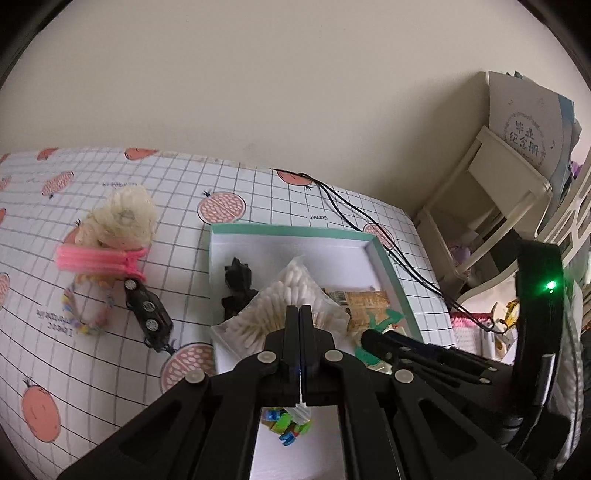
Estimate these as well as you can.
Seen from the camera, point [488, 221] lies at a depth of 54.9 cm.
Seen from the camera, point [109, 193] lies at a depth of 23.7 cm.
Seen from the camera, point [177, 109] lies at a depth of 31.1 cm.
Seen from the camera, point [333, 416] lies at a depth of 17.6 cm.
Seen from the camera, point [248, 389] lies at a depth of 6.3 cm.
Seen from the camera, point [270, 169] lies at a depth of 37.9 cm.
